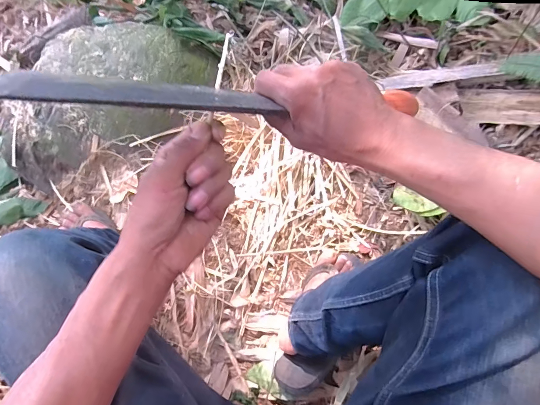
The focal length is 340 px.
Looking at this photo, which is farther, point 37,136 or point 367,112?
point 37,136

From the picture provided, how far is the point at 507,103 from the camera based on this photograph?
75.3cm

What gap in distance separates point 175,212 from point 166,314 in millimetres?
495

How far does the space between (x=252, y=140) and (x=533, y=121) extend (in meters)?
0.602

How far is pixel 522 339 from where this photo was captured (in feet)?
0.834

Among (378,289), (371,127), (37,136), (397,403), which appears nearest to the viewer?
(371,127)

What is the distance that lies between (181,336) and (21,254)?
42.0 cm

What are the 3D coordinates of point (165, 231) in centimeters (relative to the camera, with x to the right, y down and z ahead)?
(-7.5, 2.1, 23.9)

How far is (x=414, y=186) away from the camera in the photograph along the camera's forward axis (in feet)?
0.842

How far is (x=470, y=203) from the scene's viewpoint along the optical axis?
0.239 m

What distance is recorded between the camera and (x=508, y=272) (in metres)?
0.260

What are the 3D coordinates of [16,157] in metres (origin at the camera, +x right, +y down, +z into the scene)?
(-0.576, -0.103, 0.757)

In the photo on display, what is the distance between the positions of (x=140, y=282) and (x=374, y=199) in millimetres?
592

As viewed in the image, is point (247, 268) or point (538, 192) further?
point (247, 268)

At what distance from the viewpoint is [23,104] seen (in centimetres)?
76.1

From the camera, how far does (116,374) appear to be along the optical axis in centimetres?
25.7

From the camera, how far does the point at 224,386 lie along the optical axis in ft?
1.922

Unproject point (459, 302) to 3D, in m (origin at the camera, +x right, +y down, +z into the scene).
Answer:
(0.156, 0.082, 0.282)

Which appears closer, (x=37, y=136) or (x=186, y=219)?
(x=186, y=219)

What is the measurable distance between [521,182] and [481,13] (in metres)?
0.897

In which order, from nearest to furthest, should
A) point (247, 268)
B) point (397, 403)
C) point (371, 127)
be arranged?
1. point (371, 127)
2. point (397, 403)
3. point (247, 268)

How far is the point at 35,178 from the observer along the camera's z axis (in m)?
0.794

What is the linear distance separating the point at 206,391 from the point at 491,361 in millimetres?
308
